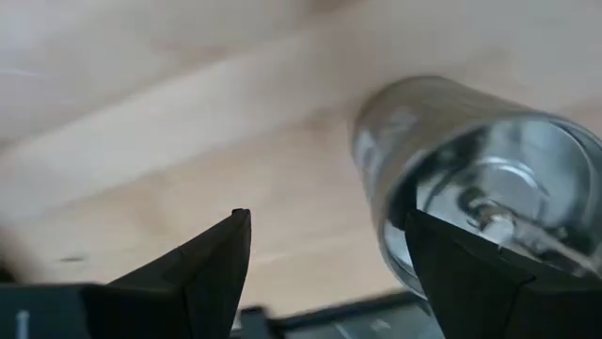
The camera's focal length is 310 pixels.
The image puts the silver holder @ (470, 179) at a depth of 4.1 in.
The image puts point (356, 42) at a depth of 6.3 in.
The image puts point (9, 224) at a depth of 8.9 in.
